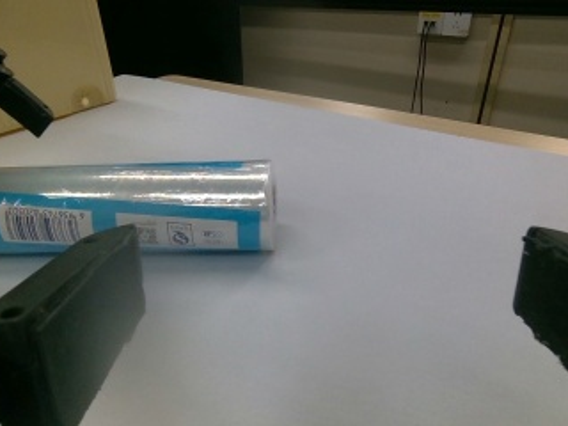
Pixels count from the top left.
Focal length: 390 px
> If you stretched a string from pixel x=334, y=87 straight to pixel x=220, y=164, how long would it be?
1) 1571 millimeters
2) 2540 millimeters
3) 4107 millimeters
1
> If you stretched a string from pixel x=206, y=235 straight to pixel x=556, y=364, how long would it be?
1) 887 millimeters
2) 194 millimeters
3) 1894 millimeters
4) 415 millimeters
2
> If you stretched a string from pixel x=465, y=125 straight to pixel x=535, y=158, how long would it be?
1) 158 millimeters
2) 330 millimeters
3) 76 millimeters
1
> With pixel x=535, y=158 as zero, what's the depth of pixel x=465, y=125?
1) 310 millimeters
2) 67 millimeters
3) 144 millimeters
3
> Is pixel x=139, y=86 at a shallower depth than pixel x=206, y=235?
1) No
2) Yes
1
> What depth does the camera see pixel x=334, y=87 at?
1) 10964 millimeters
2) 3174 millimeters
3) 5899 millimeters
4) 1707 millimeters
4
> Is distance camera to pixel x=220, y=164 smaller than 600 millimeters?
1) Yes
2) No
1
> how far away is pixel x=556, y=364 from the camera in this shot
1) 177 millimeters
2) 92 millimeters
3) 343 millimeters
1
